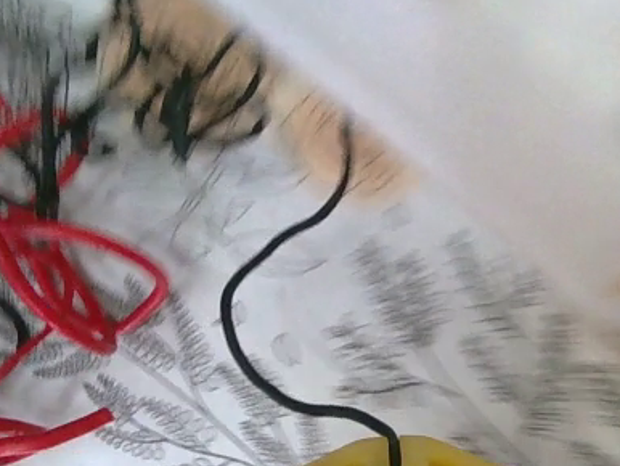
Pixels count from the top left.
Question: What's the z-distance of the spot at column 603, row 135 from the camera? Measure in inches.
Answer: Estimated at 5.0 in.

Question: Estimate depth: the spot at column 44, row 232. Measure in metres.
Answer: 0.141 m or so.

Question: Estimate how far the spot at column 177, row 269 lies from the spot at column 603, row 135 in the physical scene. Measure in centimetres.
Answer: Around 9.7 cm, point to point.

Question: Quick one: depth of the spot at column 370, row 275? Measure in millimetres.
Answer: Around 134 mm.

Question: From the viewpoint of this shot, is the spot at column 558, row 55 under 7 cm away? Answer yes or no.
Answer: No.

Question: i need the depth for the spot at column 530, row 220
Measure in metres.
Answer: Somewhere near 0.096 m.

